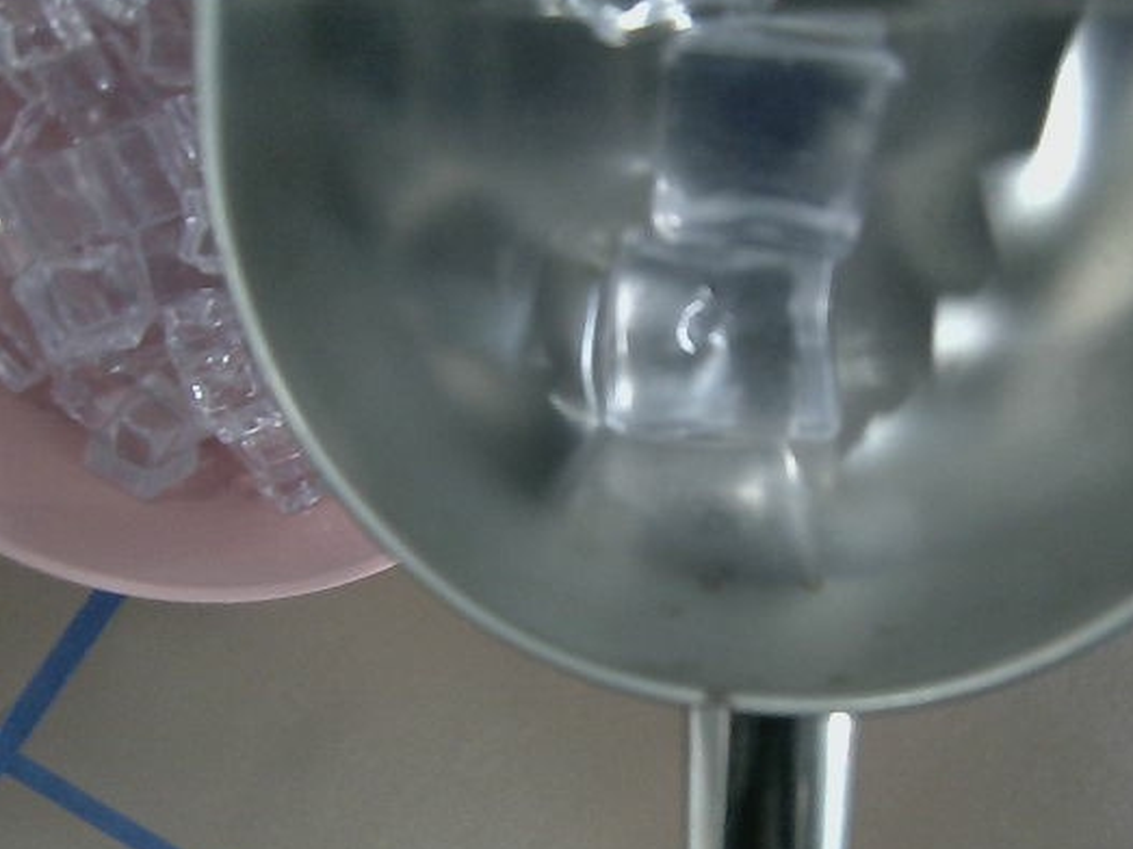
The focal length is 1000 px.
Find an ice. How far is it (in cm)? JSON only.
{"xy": [711, 345], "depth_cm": 12.0}
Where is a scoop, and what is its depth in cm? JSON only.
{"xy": [1077, 302], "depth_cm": 11.9}
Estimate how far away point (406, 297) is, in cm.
11.3
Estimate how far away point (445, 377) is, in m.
0.113
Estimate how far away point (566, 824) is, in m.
0.365
